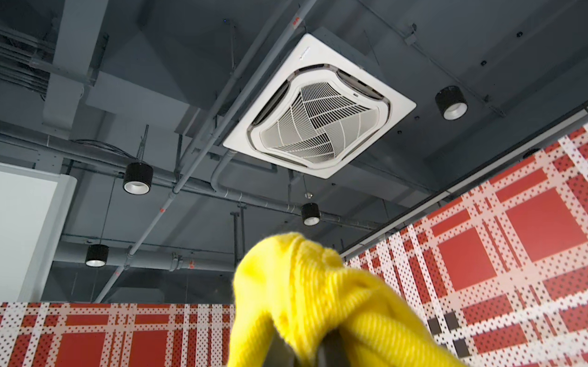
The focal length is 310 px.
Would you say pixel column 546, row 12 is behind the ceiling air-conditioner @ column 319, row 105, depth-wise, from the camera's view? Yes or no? Yes
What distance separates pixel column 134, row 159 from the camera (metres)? Pixel column 134, row 159 sits about 2.327 metres away.
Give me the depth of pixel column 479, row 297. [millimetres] About 449 millimetres from the camera.
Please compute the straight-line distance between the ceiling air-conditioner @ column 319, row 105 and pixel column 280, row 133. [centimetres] Just about 32.6 centimetres.
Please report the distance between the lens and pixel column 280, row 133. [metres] Depth: 2.055 metres.
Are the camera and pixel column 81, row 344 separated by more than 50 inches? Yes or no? No
